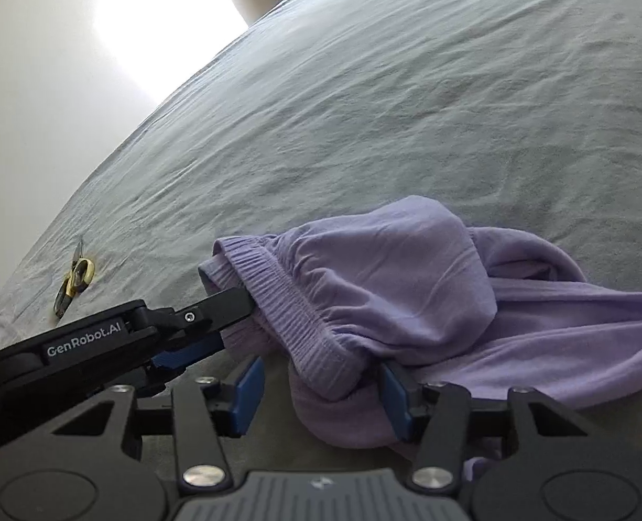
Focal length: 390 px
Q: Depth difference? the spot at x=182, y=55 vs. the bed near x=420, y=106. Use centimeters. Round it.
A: 129 centimetres
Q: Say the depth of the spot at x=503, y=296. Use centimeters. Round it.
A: 13 centimetres
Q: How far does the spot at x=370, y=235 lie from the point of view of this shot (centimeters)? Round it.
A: 16 centimetres
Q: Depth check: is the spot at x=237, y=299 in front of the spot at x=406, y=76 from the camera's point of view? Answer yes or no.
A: yes
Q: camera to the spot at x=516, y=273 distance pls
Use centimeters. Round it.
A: 14 centimetres
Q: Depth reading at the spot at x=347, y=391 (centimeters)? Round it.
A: 14 centimetres
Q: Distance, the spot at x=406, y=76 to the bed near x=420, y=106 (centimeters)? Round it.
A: 7 centimetres
